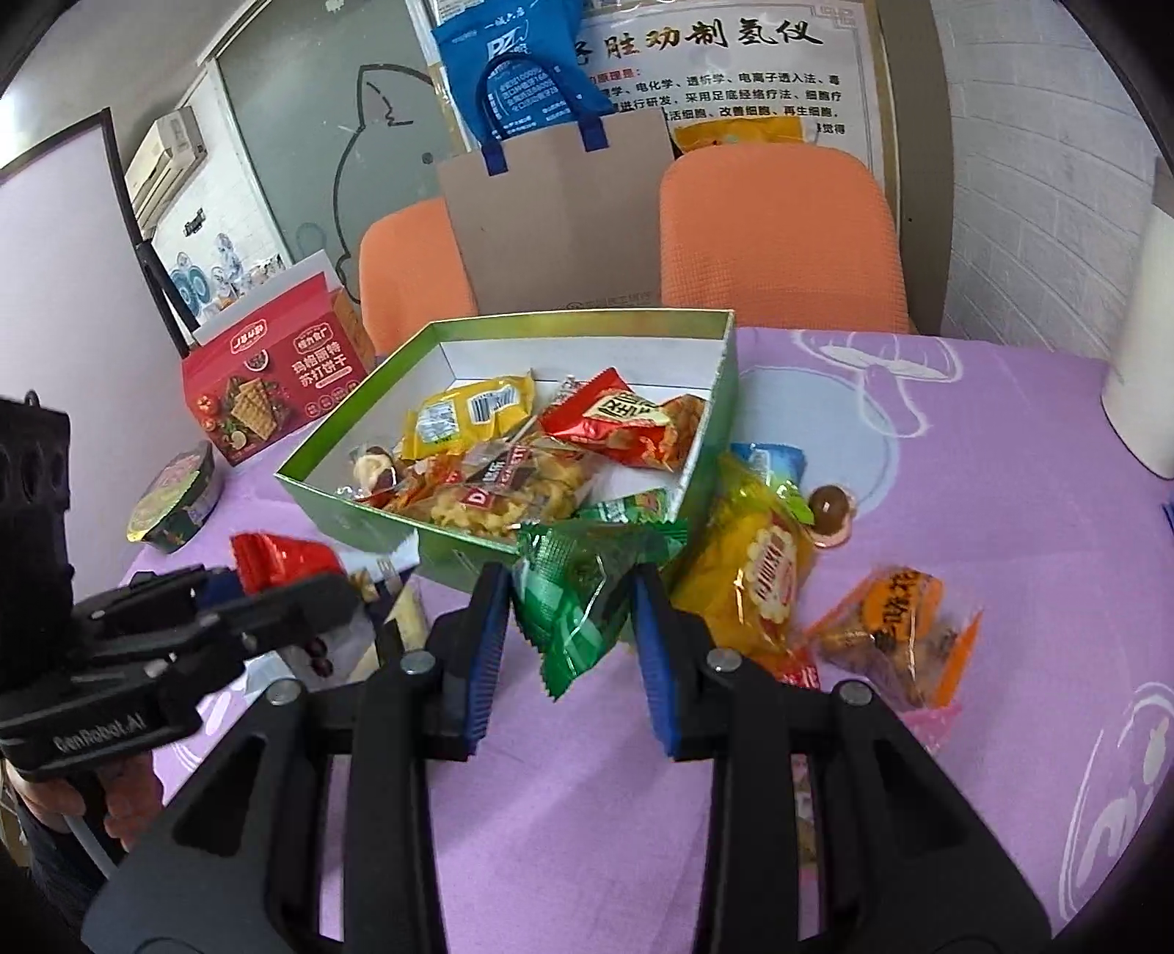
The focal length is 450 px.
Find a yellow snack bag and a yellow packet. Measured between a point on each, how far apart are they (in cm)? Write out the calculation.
Yellow snack bag: pixel (756, 558), depth: about 16.1 cm
Yellow packet: pixel (467, 415), depth: about 33.0 cm
Offset in the image plane: about 16.4 cm
Depth offset = 33.0 - 16.1 = 16.9 cm
Total distance = sqrt(offset in the image plane^2 + depth offset^2) = sqrt(16.4^2 + 16.9^2) = 23.5 cm
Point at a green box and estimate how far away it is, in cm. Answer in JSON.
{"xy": [666, 352], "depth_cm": 32.2}
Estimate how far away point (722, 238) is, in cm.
54.9
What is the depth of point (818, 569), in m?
0.203
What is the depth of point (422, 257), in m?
0.863
